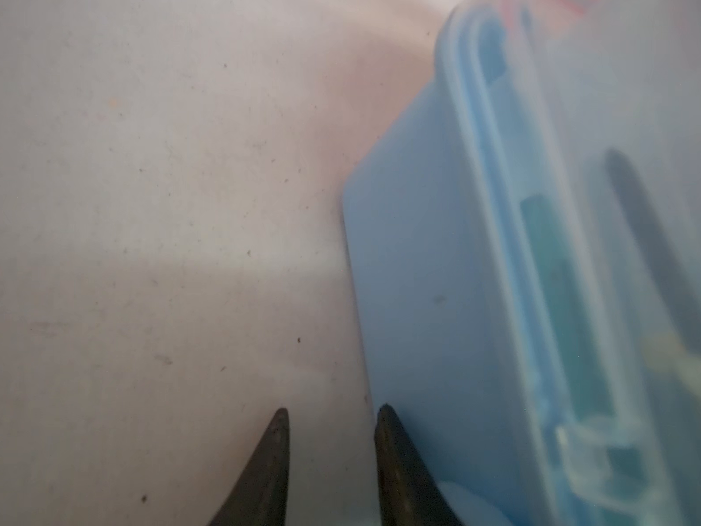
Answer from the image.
**Can you tell how far pixel (288, 144) is from the camera? No need to be exact.**
5 inches

**which of pixel (109, 437) and pixel (276, 145) does the camera see from farther away**
pixel (276, 145)

**How long would a straight line from pixel (27, 185) to pixel (109, 437) be? No need to be exact.**
3 inches

**Looking at this photo, would you say pixel (284, 27) is nearer to the camera than pixel (27, 185)? Reply YES or NO.**
NO

